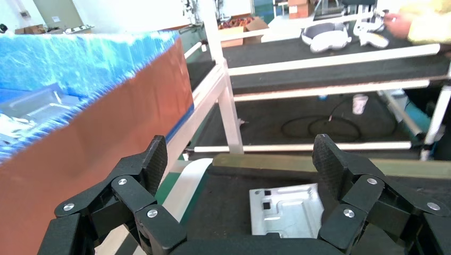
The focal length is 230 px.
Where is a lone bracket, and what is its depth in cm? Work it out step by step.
Location: (284, 210)
Opposite edges: (250, 214), (323, 210)
Apparent size = sqrt((323 - 250)^2 + (214 - 210)^2) = 73 px
True size ≈ 11.8 cm
Distance from the camera = focal length * true size / apparent size = 230 * 11.8 / 73 = 37.2 cm
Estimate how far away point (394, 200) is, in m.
0.10
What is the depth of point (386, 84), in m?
0.80
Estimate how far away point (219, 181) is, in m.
0.47
